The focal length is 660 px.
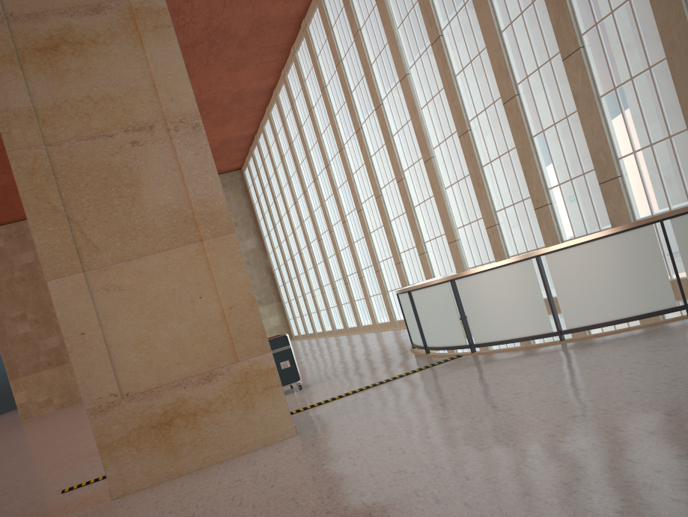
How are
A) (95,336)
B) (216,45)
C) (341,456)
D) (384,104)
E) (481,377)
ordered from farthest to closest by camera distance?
(216,45)
(384,104)
(481,377)
(95,336)
(341,456)

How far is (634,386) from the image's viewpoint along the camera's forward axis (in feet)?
24.9

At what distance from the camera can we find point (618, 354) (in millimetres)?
9626

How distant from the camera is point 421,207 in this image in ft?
97.3

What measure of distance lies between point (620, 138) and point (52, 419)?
3945 centimetres

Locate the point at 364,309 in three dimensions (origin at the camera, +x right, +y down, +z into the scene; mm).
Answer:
(1307, 3162, 41264)

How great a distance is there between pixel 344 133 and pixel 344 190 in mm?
3861

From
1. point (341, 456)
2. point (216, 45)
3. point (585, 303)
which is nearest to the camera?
point (341, 456)

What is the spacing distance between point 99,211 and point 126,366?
248 cm

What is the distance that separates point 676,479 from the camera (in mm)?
4643

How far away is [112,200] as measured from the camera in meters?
10.6

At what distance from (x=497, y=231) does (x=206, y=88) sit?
84.2 ft

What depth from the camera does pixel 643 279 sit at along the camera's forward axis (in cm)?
1132

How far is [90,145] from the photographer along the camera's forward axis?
10.7 meters

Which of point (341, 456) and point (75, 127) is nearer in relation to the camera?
point (341, 456)

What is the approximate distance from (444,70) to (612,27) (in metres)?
8.42

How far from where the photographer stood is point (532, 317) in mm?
12703

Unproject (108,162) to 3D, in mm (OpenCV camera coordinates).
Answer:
(-3762, -1515, 10686)

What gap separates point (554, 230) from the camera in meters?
20.7

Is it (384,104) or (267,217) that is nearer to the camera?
(384,104)

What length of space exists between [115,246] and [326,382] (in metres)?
8.12

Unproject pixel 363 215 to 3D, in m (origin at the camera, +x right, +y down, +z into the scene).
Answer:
(1.07, -2.34, 36.72)

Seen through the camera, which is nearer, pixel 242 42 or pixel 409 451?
pixel 409 451
